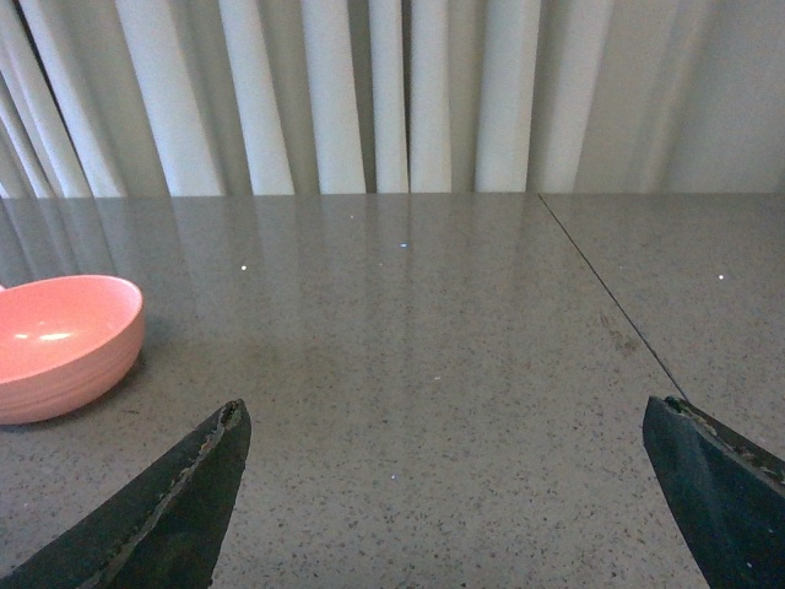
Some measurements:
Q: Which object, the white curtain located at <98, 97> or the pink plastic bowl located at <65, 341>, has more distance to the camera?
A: The white curtain is further.
